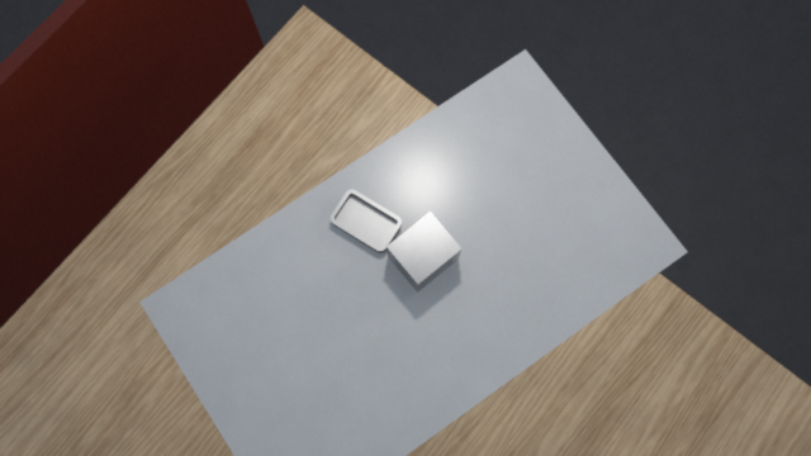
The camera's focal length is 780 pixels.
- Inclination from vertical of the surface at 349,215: 90°
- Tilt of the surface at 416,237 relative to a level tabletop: 0°
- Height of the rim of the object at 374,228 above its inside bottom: 11 mm
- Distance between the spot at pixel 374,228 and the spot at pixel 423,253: 94 mm
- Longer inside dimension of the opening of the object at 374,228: 71 mm
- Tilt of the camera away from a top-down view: 14°
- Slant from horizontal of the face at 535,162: 0°
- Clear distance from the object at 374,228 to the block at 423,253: 7 mm
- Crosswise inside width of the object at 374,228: 41 mm
